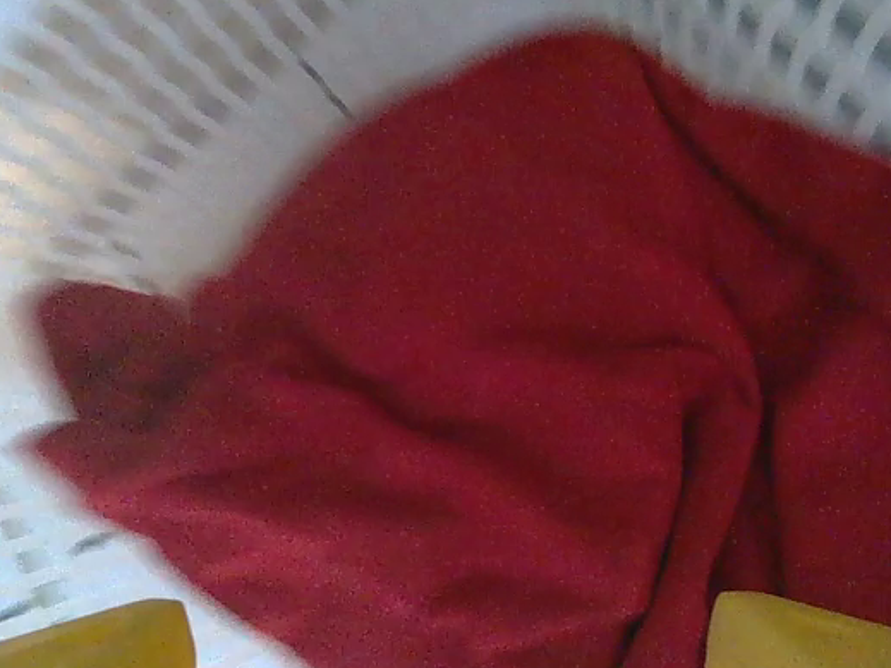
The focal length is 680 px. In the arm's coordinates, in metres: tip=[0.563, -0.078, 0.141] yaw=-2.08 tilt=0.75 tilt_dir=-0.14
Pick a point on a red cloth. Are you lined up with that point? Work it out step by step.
Red cloth: at (593, 349)
Spot straight below the gripper: (541, 591)
Gap right in the picture ~ 0.016 m
Gap up in the picture ~ 0.058 m
Picture right, in the arm's axes = (cos(yaw), sin(yaw)) = (cos(-2.08), sin(-2.08)) = (-0.487, -0.873)
Picture up, in the arm's axes = (-sin(yaw), cos(yaw)) = (0.873, -0.487)
Move = gap right * picture right + gap up * picture up = 0.016 * (-0.487, -0.873) + 0.058 * (0.873, -0.487) = (0.043, -0.042) m
Goal = tip + move = (0.563, -0.078) + (0.043, -0.042) = (0.606, -0.120) m
Length of the move = sqrt(0.043**2 + (-0.042)**2) = 0.060 m
Lined up (within 0.02 m)? 0.060 >= 0.02, so no
